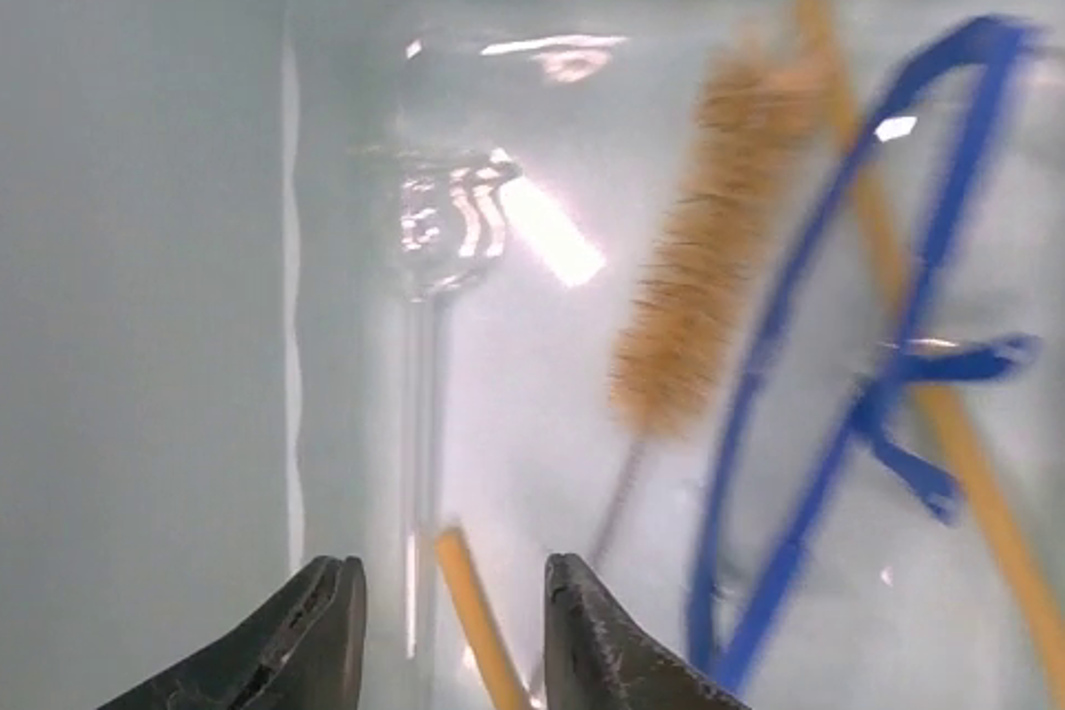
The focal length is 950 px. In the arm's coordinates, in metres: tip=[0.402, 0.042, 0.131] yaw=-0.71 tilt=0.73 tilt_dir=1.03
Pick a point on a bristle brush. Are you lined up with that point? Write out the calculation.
Bristle brush: at (702, 265)
Going straight down, the gripper lands at: (526, 471)
Error right in the image ≈ 0.043 m
Error up in the image ≈ 0.053 m
Image right, in the arm's axes = (cos(yaw), sin(yaw)) = (cos(-0.71), sin(-0.71)) = (0.758, -0.652)
Image up, in the arm's axes = (-sin(yaw), cos(yaw)) = (0.652, 0.758)
Move = error right * image right + error up * image up = 0.043 * (0.758, -0.652) + 0.053 * (0.652, 0.758) = (0.067, 0.012) m
Goal = tip + move = (0.402, 0.042) + (0.067, 0.012) = (0.469, 0.054) m
Distance to move = sqrt(0.067^2 + 0.012^2) = 0.068 m
Lined up (within 0.02 m)? 0.068 >= 0.02, so no
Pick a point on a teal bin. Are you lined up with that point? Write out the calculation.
Teal bin: at (82, 210)
Going straight down, the gripper lands at: (526, 471)
Error right in the image ≈ -0.059 m
Error up in the image ≈ 0.056 m
Image right, in the arm's axes = (cos(yaw), sin(yaw)) = (cos(-0.71), sin(-0.71)) = (0.758, -0.652)
Image up, in the arm's axes = (-sin(yaw), cos(yaw)) = (0.652, 0.758)
Move = error right * image right + error up * image up = -0.059 * (0.758, -0.652) + 0.056 * (0.652, 0.758) = (-0.008, 0.081) m
Goal = tip + move = (0.402, 0.042) + (-0.008, 0.081) = (0.394, 0.123) m
Distance to move = sqrt((-0.008)^2 + 0.081^2) = 0.081 m
Lined up (within 0.02 m)? 0.081 >= 0.02, so no
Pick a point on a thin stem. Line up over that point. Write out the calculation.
Thin stem: at (422, 431)
Going straight down, the gripper lands at: (526, 471)
Error right in the image ≈ -0.028 m
Error up in the image ≈ 0.009 m
Image right, in the arm's axes = (cos(yaw), sin(yaw)) = (cos(-0.71), sin(-0.71)) = (0.758, -0.652)
Image up, in the arm's axes = (-sin(yaw), cos(yaw)) = (0.652, 0.758)
Move = error right * image right + error up * image up = -0.028 * (0.758, -0.652) + 0.009 * (0.652, 0.758) = (-0.015, 0.025) m
Goal = tip + move = (0.402, 0.042) + (-0.015, 0.025) = (0.387, 0.067) m
Distance to move = sqrt((-0.015)^2 + 0.025^2) = 0.029 m
Lined up already (within 0.02 m)? 0.029 >= 0.02, so no
